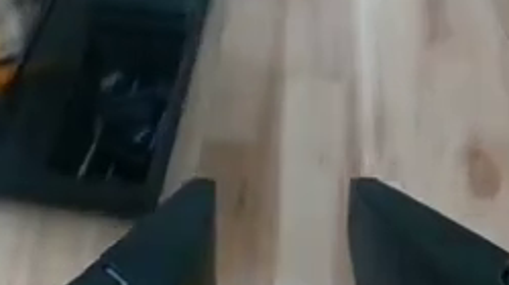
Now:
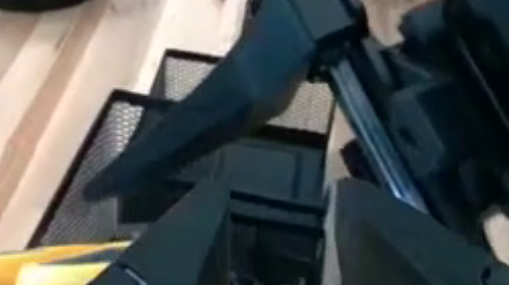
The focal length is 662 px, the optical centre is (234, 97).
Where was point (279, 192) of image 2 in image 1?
[168, 9]
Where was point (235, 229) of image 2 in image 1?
[114, 37]
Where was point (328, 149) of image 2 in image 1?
out of view
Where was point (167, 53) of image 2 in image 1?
out of view
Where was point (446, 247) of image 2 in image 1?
on the gripper
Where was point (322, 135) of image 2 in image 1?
out of view
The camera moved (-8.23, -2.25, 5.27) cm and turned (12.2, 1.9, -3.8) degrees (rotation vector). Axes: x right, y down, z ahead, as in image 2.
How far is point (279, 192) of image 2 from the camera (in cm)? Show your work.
In image 1: (168, 9)
Lens distortion: small
Corrected for the turn = (168, 9) rotated by (-12.2, -1.9, 3.8) degrees = (147, 146)
Parallax in x = 147 − 279 = -132 px
Pixels from centre = 147 − 234 = -87 px
Depth = (focal length × move right − pixels from centre × move ahead) ÷ parallax = (662 × (-8.23) − (-87) × 5.27) ÷ (-132) = (-5448.26 − (-458.49)) ÷ (-132) = -4989.77 ÷ (-132) = 37.8 cm
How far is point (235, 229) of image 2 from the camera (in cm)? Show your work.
In image 1: (114, 37)
Lens distortion: small
Corrected for the turn = (114, 37) rotated by (-12.2, -1.9, 3.8) degrees = (90, 170)
Parallax in x = 90 − 235 = -145 px
Pixels from centre = 90 − 234 = -144 px
Depth = (focal length × move right − pixels from centre × move ahead) ÷ parallax = (662 × (-8.23) − (-144) × 5.27) ÷ (-145) = (-5448.26 − (-758.88)) ÷ (-145) = -4689.38 ÷ (-145) = 32.3 cm
